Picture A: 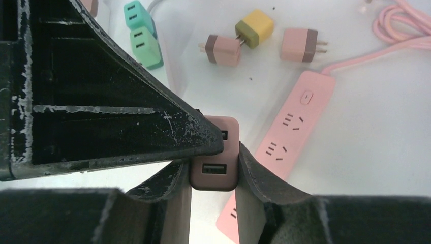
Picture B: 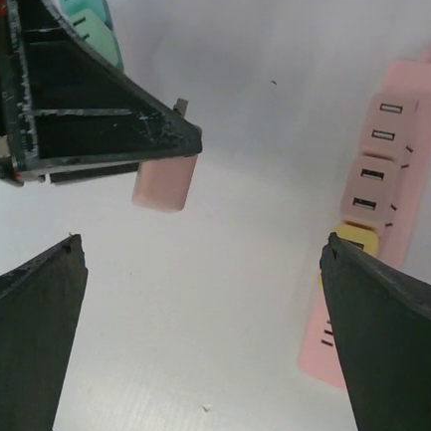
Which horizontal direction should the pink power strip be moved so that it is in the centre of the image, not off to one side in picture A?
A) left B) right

A)

